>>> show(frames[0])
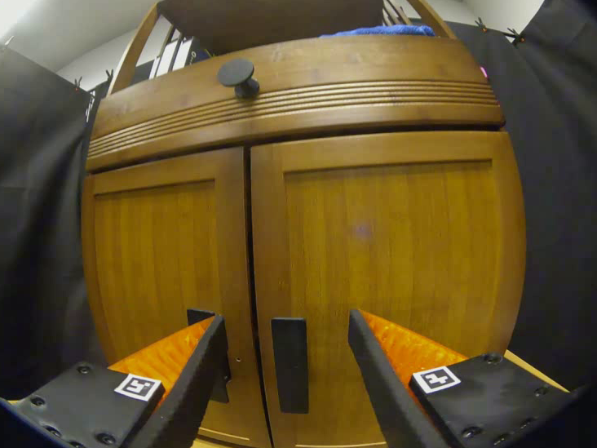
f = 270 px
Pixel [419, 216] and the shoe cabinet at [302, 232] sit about 4.4 in from each other.
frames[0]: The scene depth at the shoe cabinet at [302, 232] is 9.7 in.
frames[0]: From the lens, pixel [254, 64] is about 10.4 in away.
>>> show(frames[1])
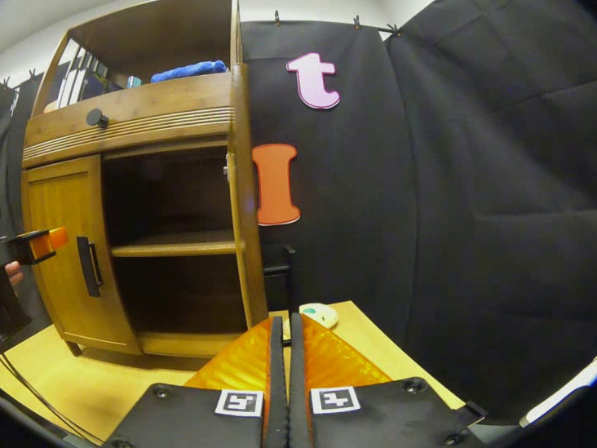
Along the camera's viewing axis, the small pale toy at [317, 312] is 31.6 in out.
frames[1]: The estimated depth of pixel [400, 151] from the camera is 36.4 in.
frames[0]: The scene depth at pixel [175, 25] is 20.1 in.
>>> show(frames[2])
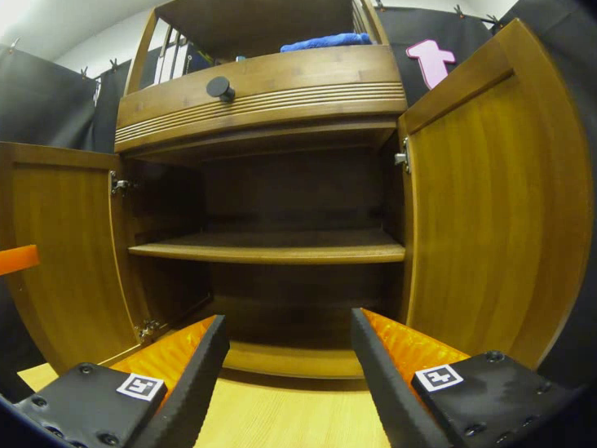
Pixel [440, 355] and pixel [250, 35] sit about 42.9 in from each other.
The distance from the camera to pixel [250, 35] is 28.5 in.
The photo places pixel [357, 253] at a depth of 15.8 in.
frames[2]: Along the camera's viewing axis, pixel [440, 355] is 3.6 in out.
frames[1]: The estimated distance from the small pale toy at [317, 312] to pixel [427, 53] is 47.1 in.
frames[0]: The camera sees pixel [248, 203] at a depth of 10.4 in.
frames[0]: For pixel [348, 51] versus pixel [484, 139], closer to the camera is pixel [484, 139].
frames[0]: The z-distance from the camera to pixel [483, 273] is 8.2 in.
